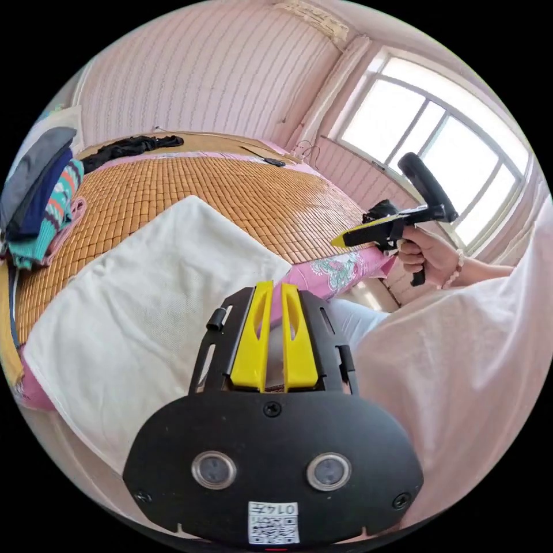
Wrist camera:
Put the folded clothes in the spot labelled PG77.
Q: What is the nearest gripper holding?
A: Nothing that can be seen.
Q: Can you estimate how far the bamboo mat at x=259, y=196 is from point x=224, y=373? Roughly is fine. Reply in plain English.
A: Approximately 694 millimetres.
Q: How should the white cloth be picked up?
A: Pinch it gently by an edge or corner and lift slowly so it doesn't bunch up.
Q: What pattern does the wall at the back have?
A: It has narrow stripes running up and down on a pale pink background.
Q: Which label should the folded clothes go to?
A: PG77
